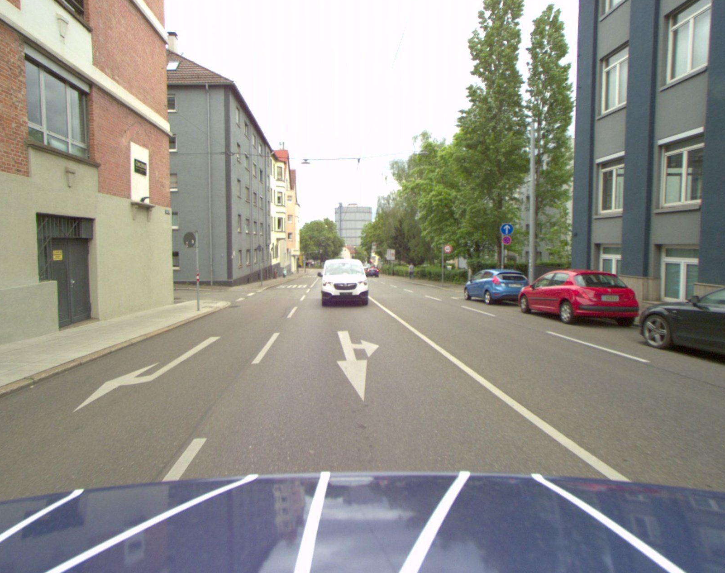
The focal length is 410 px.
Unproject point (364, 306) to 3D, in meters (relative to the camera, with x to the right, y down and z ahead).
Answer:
(0.00, 0.76, 16.16)

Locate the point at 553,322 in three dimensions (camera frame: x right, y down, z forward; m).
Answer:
(5.65, 1.05, 13.06)

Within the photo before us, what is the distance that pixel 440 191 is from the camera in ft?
118

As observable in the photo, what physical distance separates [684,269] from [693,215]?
168 centimetres

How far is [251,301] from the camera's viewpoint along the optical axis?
65.9ft

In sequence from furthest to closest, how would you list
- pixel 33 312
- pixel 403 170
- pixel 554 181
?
pixel 403 170, pixel 554 181, pixel 33 312

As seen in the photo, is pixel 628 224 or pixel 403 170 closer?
pixel 628 224

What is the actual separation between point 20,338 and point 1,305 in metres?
0.90

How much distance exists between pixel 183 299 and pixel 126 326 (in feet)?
31.5

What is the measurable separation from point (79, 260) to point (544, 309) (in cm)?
1333

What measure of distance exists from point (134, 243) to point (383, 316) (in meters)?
8.63

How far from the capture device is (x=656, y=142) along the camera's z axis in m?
13.7

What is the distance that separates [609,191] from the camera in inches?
686

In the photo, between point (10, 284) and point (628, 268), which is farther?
point (628, 268)

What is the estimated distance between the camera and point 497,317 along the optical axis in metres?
13.4

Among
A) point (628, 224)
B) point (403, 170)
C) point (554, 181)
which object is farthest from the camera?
point (403, 170)

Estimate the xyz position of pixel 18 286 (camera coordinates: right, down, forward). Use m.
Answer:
(-7.27, 0.00, 8.06)

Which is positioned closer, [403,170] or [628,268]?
[628,268]

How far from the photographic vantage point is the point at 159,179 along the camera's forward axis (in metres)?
15.1

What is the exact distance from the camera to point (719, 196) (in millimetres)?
11635

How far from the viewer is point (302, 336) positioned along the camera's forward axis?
32.7 ft

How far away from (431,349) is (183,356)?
4908 millimetres

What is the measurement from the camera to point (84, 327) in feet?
34.4
